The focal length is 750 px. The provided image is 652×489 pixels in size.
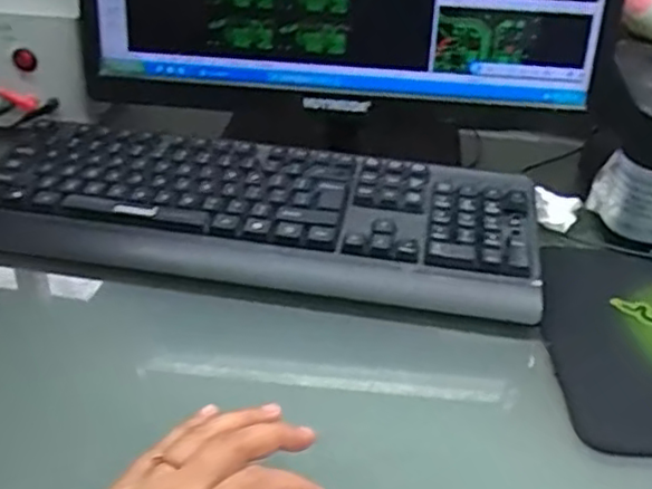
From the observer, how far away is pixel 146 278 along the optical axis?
1.760ft

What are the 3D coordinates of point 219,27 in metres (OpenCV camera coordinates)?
(-0.090, -0.183, 0.635)

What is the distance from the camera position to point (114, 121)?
0.673 metres

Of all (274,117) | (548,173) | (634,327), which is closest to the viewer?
(634,327)

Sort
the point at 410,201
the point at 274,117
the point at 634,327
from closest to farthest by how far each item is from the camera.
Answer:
the point at 634,327 → the point at 410,201 → the point at 274,117

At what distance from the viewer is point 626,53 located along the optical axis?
635 mm

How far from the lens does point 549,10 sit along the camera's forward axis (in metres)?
0.599

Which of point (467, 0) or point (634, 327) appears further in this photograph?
point (467, 0)

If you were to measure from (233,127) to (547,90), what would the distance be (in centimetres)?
27.5

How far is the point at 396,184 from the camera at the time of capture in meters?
0.601

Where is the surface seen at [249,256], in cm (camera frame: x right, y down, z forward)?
(-5.5, 0.8, 53.9)

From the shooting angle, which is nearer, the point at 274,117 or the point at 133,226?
the point at 133,226

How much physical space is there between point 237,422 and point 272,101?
13.50 inches

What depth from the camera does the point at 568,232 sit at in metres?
0.623

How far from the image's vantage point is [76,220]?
0.558m

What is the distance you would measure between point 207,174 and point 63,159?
125 mm

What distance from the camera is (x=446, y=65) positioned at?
637 millimetres

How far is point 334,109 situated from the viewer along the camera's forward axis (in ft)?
2.156

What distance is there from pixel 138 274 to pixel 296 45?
25.7cm

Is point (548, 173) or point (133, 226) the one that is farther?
point (548, 173)

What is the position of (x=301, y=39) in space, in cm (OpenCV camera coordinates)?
(-2.1, -18.0, 66.1)

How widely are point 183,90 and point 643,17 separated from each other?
408mm

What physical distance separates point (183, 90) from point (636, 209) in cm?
38.0
